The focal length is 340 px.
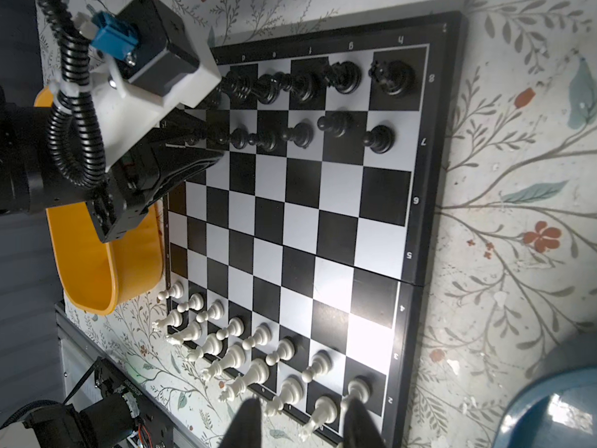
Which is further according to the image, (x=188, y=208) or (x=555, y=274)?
(x=188, y=208)

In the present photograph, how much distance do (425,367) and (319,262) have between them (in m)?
0.10

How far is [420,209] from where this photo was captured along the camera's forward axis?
200 millimetres

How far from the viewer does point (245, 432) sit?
7.8 centimetres

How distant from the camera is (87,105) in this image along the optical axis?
0.16 metres

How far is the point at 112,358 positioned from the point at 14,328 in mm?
256

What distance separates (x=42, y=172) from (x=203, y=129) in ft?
0.41

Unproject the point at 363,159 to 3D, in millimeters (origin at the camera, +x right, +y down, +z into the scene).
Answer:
(42, -38, 217)

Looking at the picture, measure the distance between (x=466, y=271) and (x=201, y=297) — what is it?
24.8cm

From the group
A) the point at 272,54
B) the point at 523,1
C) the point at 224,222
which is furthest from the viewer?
the point at 224,222

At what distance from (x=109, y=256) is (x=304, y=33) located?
0.28 meters

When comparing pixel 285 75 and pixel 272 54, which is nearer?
pixel 285 75

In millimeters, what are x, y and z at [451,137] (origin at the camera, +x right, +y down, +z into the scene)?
(90, -48, 199)

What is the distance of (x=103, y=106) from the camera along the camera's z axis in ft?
0.58

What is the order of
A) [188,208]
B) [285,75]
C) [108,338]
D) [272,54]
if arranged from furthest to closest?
[108,338]
[188,208]
[272,54]
[285,75]

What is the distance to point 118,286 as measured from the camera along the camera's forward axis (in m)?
0.37

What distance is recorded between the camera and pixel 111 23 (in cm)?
14.7

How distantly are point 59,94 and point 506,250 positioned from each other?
0.800 feet

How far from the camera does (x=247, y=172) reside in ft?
0.93

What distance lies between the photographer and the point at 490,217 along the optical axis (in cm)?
19.2

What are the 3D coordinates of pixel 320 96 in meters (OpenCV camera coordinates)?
(0.015, -0.081, 0.230)

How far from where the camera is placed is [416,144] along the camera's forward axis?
0.640 ft

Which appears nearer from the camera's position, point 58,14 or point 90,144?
point 58,14
